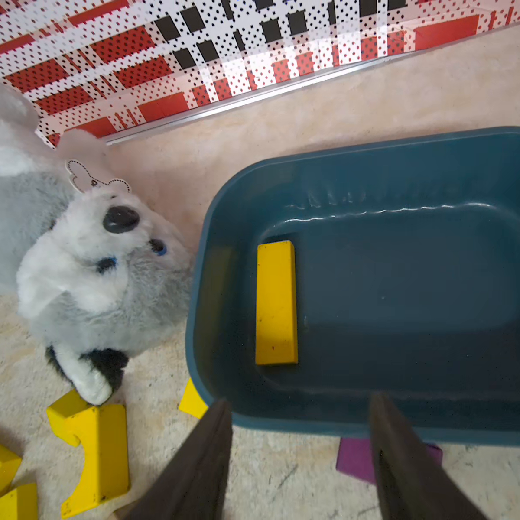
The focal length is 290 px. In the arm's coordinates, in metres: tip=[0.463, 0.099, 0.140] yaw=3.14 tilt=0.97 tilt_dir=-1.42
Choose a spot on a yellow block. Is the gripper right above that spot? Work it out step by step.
Yellow block: pixel (274, 255)
Going straight down, the gripper lands at: (322, 421)
Gap right in the picture ≈ -0.041 m
Gap up in the picture ≈ 0.112 m
Picture right, in the arm's axes = (cos(yaw), sin(yaw)) = (cos(3.14), sin(3.14)) = (-1.000, 0.002)
Picture up, in the arm's axes = (-sin(yaw), cos(yaw)) = (-0.002, -1.000)
Move = gap right × picture right + gap up × picture up = -0.041 × (-1.000, 0.002) + 0.112 × (-0.002, -1.000) = (0.041, -0.112) m
New position = tip + move = (0.463, 0.099) + (0.041, -0.112) = (0.504, -0.013) m
Distance to move = √(0.041² + (-0.112)²) = 0.119 m
Lined up (within 0.02 m)? 0.119 ≥ 0.02, so no
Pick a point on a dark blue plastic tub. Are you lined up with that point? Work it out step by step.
Dark blue plastic tub: pixel (482, 297)
Going straight down, the gripper lands at: (322, 421)
Gap right in the picture ≈ 0.108 m
Gap up in the picture ≈ 0.073 m
Picture right, in the arm's axes = (cos(yaw), sin(yaw)) = (cos(3.14), sin(3.14)) = (-1.000, 0.002)
Picture up, in the arm's axes = (-sin(yaw), cos(yaw)) = (-0.002, -1.000)
Move = gap right × picture right + gap up × picture up = 0.108 × (-1.000, 0.002) + 0.073 × (-0.002, -1.000) = (-0.108, -0.073) m
New position = tip + move = (0.463, 0.099) + (-0.108, -0.073) = (0.355, 0.026) m
Distance to move = √((-0.108)² + (-0.073)²) = 0.130 m
Lined up (within 0.02 m)? 0.130 ≥ 0.02, so no
